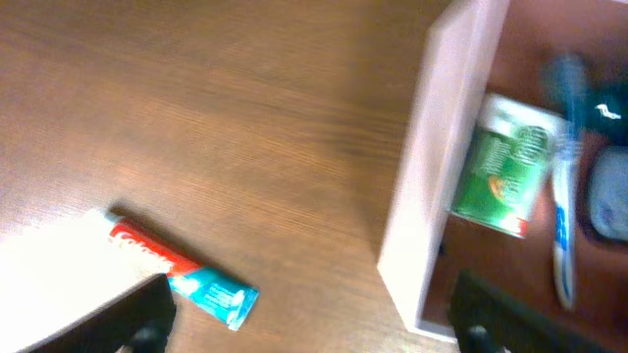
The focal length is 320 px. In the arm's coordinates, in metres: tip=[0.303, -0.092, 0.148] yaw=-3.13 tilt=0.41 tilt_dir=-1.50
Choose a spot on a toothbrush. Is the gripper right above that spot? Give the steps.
Toothbrush: at (567, 65)
Going straight down, the gripper lands at: (319, 211)
Offset right in the picture ≈ 0.186 m
Offset up in the picture ≈ 0.113 m
Picture right, in the arm's axes = (cos(yaw), sin(yaw)) = (cos(-3.13), sin(-3.13)) = (-1.000, -0.012)
Picture up, in the arm's axes = (-sin(yaw), cos(yaw)) = (0.012, -1.000)
Move = offset right * picture right + offset up * picture up = 0.186 * (-1.000, -0.012) + 0.113 * (0.012, -1.000) = (-0.185, -0.115) m
New position = tip + move = (0.303, -0.092) + (-0.185, -0.115) = (0.118, -0.207) m
Length of the move = sqrt((-0.185)^2 + (-0.115)^2) = 0.218 m
Lined up (within 0.02 m)? 0.218 >= 0.02, so no
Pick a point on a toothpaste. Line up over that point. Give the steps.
Toothpaste: at (221, 295)
Going straight down, the gripper lands at: (319, 211)
Offset right in the picture ≈ -0.077 m
Offset up in the picture ≈ -0.066 m
Picture right, in the arm's axes = (cos(yaw), sin(yaw)) = (cos(-3.13), sin(-3.13)) = (-1.000, -0.012)
Picture up, in the arm's axes = (-sin(yaw), cos(yaw)) = (0.012, -1.000)
Move = offset right * picture right + offset up * picture up = -0.077 * (-1.000, -0.012) + (-0.066) * (0.012, -1.000) = (0.076, 0.067) m
New position = tip + move = (0.303, -0.092) + (0.076, 0.067) = (0.379, -0.025) m
Length of the move = sqrt(0.076^2 + 0.067^2) = 0.101 m
Lined up before the move (within 0.02 m)? 0.101 >= 0.02, so no
